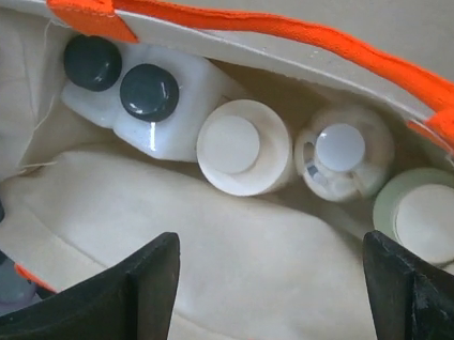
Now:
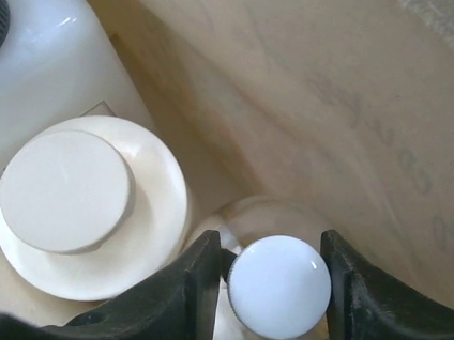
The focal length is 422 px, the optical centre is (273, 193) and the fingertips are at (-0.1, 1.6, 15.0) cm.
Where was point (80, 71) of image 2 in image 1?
[210, 88]
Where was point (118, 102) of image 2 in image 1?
[230, 92]
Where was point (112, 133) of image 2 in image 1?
[237, 110]
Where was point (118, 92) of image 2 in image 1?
[228, 87]
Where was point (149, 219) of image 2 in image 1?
[271, 144]
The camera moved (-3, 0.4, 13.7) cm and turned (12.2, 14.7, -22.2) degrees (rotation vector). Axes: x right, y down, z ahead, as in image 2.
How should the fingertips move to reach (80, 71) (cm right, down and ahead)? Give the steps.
In image 1: (210, 88)
Lens distortion: small
With the camera's turn undone = (210, 88) rotated by (-12.2, -14.7, 22.2) degrees = (129, 137)
Shift in y = 137 - 71 = 66 px
Pixels from centre = 137 - 193 = -56 px
Depth = (focal length × move down - pixels from centre × move ahead) / shift = (422 × 0.4 - (-56) × 13.7) / 66 = (168.8 - (-767.2)) / 66 = 936 / 66 = 14.2 cm
Right of the camera = (x - centre x) × depth / focal length = (80 - 273) × 14.2 / 422 = -6.5 cm
Down from the camera = (y - centre y) × depth / focal length = (71 - 193) × 14.2 / 422 = -4.1 cm
From the fingertips = (right, down, depth) - fingertips = (-6.5, -4.1, 14.2) - (-0.1, 1.6, 15.0) = (-6.4, -5.7, -0.8) cm
Is that point where the fingertips would close? no
